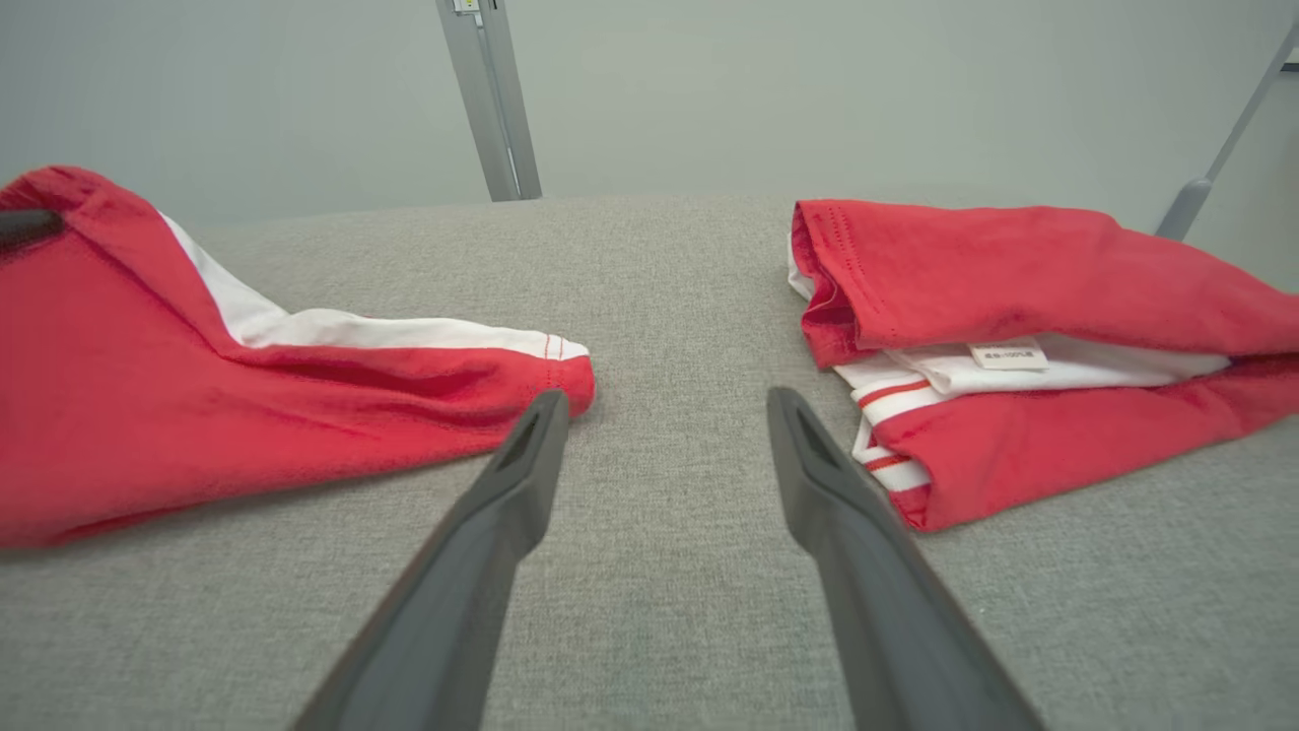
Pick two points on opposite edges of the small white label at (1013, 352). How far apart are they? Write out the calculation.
Actual size ≈ 2.8 cm
Edge pixels: (971, 352), (1043, 352)
Size in the image = 1043 − 971 = 72 px
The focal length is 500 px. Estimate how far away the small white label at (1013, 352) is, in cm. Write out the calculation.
Distance from the camera = focal length × actual size ÷ size in the image = 500 × 2.8 ÷ 72 = 19.4 cm
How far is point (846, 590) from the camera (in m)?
0.071
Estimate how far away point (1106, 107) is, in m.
0.640
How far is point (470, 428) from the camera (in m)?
0.195
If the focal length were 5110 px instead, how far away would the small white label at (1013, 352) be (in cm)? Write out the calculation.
Distance from the camera = focal length × actual size ÷ size in the image = 5110 × 2.8 ÷ 72 = 198.7 cm
